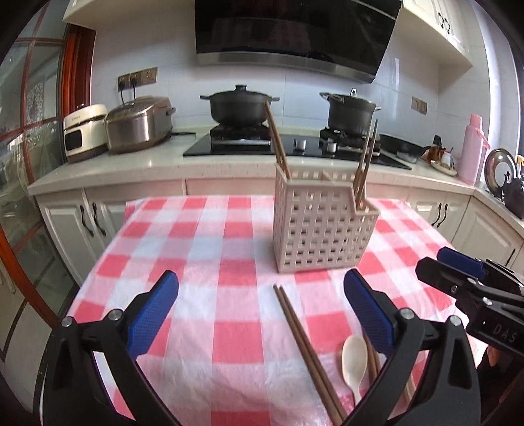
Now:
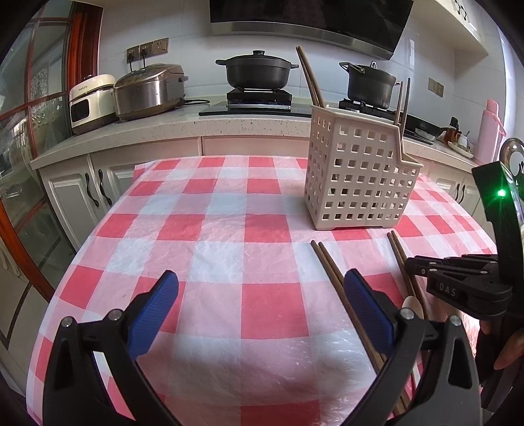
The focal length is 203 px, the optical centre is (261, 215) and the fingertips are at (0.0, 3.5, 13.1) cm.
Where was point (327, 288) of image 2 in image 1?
[283, 326]
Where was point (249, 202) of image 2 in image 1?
[225, 246]
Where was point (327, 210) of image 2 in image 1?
[288, 258]
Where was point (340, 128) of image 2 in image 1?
[293, 193]
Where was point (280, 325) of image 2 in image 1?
[242, 353]
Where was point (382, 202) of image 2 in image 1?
[339, 247]
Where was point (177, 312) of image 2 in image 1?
[165, 342]
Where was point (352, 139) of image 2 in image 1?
[305, 201]
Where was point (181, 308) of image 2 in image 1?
[168, 339]
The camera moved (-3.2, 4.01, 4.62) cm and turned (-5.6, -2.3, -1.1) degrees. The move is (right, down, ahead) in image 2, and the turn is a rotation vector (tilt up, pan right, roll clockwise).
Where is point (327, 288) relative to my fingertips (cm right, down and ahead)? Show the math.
In image 1: (283, 326)
Lens distortion: too large to triangulate
Depth by eye ≈ 18.3 cm
Right of the camera ≈ 6.6 cm
Down from the camera ≈ 7.2 cm
From the fingertips = (right, down, depth) - fingertips = (6.6, 7.2, 18.3) - (0.0, 3.5, 13.1) = (6.6, 3.7, 5.2) cm
Between the fingers? no
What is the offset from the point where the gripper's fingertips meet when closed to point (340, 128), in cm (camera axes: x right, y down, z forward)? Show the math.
In image 1: (293, 193)
Lens distortion: too large to triangulate
Depth by eye ≈ 17.7 cm
Right of the camera ≈ 7.9 cm
Down from the camera ≈ -8.7 cm
From the fingertips = (right, down, depth) - fingertips = (7.9, -8.7, 17.7) - (0.0, 3.5, 13.1) = (7.9, -12.2, 4.6) cm
Between the fingers? no
